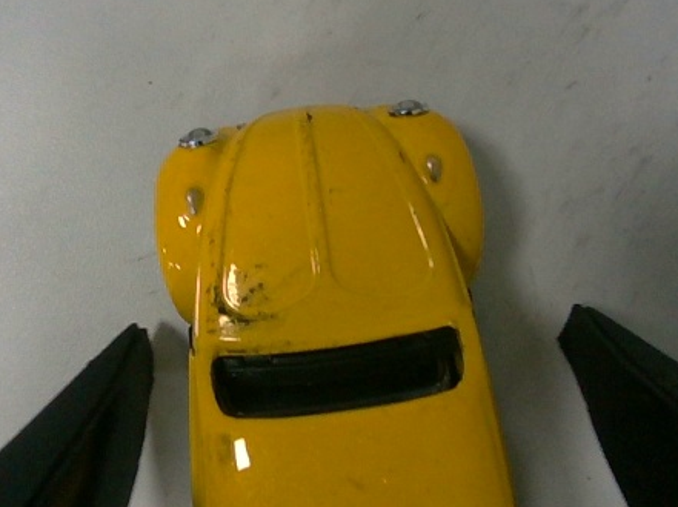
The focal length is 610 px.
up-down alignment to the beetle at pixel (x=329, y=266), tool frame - up 2.0 cm
